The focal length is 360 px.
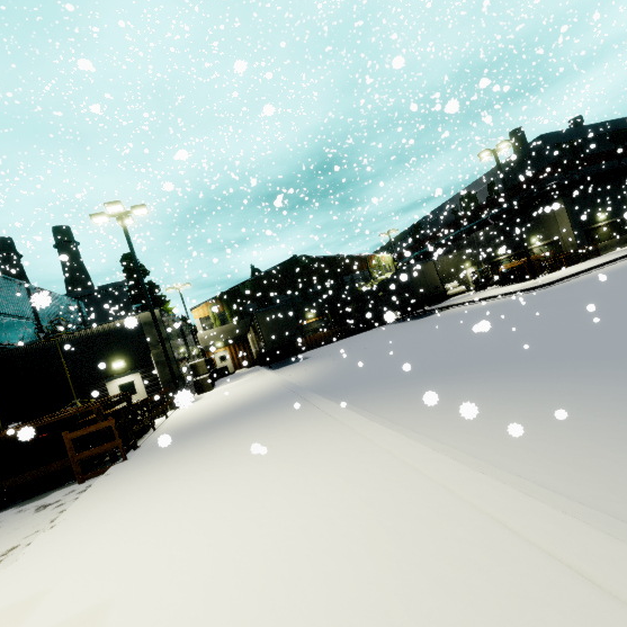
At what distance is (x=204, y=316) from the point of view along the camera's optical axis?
38715mm

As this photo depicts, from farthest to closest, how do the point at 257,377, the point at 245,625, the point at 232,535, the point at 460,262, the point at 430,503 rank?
the point at 460,262 > the point at 257,377 > the point at 232,535 > the point at 430,503 > the point at 245,625

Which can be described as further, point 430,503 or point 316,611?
point 430,503

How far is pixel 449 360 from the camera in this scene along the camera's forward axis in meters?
9.59

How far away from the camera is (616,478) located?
2.91m

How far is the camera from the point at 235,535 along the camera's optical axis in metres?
3.65

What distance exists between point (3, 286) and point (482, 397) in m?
26.1

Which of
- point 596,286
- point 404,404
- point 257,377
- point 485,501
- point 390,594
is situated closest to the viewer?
point 390,594

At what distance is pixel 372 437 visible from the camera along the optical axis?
16.4ft

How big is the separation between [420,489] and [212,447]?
552 centimetres

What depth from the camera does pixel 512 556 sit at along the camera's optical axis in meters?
2.17

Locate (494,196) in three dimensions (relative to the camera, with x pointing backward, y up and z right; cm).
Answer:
(-3539, 1161, 1812)

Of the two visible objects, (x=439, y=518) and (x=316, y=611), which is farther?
(x=439, y=518)

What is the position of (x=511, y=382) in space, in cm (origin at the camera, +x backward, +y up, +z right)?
(-622, -124, 354)

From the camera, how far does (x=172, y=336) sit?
21.3 meters

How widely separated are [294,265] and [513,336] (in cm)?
3284

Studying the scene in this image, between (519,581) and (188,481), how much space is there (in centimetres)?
523

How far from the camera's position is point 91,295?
50.8 m

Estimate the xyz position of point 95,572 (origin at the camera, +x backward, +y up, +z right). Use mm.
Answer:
(-3898, -2775, -2326)

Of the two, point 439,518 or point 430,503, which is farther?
point 430,503

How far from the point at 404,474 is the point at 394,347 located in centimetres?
1272

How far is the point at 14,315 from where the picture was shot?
71.2 ft

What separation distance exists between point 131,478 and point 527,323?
1161 cm
